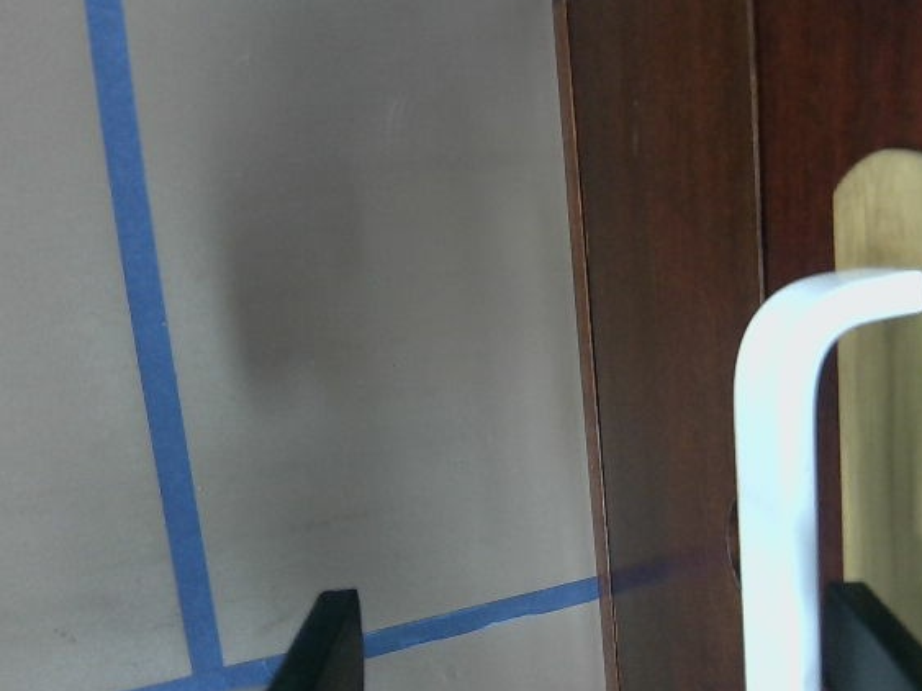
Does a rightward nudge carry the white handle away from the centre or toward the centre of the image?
Away from the centre.
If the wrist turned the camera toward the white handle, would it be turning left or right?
Right.
